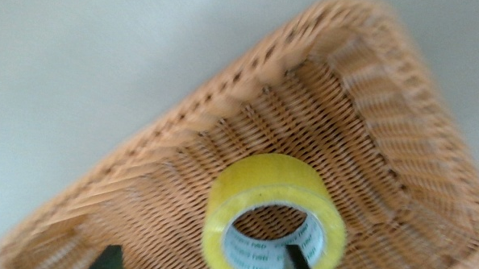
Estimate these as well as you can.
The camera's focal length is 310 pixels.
Q: What horizontal-and-vertical displacement aligns the gripper with the brown basket @ 335,93? [cm] Reply in plain English.
A: Lining the jaws up with the brown basket @ 335,93 requires a translation of 9.9 cm to the right and 9.0 cm up.
Q: Please estimate how far the tape @ 248,264 lies ahead of the gripper tips along its pointing axis. [cm] Reply in plain English.
A: Along where the gripper points, the separation between its tips and the tape @ 248,264 is 9.9 cm.
Q: What is the two-direction offset between the gripper axis and the tape @ 248,264? [cm] Reply in plain English.
A: Relative to where the gripper currently aims, the tape @ 248,264 lies 3.2 cm to the right and 5.6 cm down.
